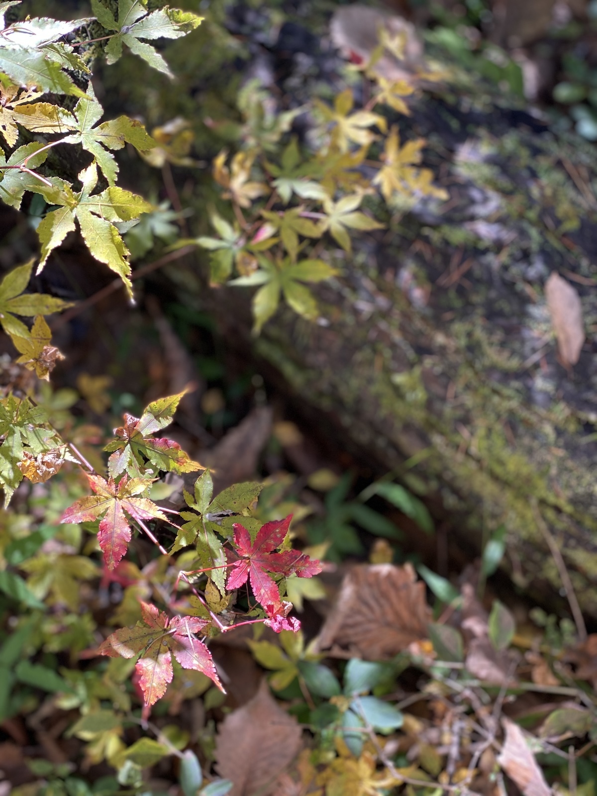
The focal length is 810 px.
camera depth of the dry curled leaf at pixel [377, 612]: 0.499 meters
the red maple leaf at pixel [161, 649] z distance from camera: 0.340 meters
line length the dried stick at pixel [563, 573] to the surface at [420, 94]: 0.322 meters
the dried stick at pixel [563, 573] depth value: 0.508 meters
